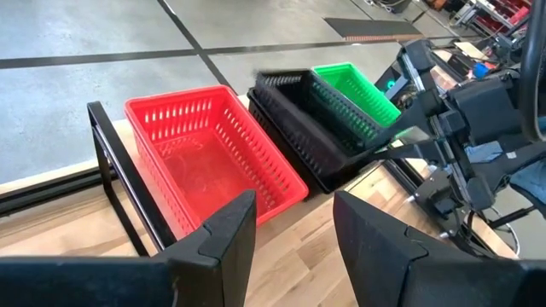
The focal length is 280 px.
The approach depth from the fingertips to the baskets near (213, 158) is about 8 inches.
Measured sideways from the fingers, the position of the baskets near (213, 158) is 3 inches left.
